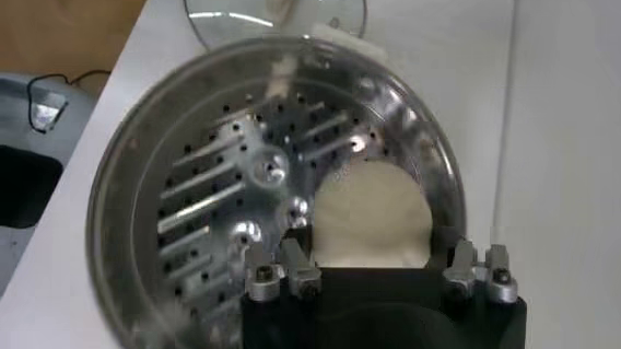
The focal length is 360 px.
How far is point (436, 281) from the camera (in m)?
0.156
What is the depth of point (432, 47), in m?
0.620
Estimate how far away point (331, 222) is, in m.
0.219
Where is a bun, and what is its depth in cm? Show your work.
Pixel: (368, 217)
Opposite edges: (315, 213), (431, 213)
Apparent span = 431 − 315 = 116 px
True span ≈ 7.3 cm
Depth = focal length × true span / apparent span = 360 × 7.3 / 116 = 22.7 cm
